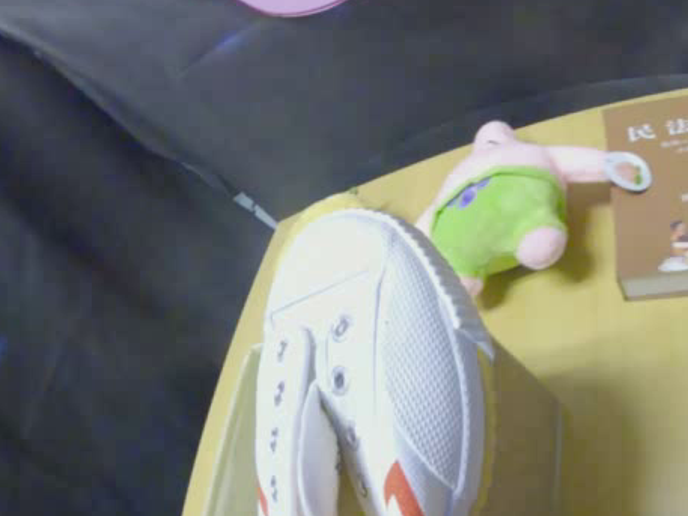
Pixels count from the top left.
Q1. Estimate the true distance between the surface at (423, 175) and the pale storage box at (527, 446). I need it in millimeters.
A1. 517 millimeters

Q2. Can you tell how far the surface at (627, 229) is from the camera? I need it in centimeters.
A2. 37.8 centimeters

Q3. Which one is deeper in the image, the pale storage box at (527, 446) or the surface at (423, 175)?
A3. the surface at (423, 175)

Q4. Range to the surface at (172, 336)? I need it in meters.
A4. 0.864 meters

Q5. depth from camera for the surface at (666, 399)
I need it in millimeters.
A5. 297 millimeters

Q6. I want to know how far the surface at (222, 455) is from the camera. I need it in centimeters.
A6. 33.2 centimeters

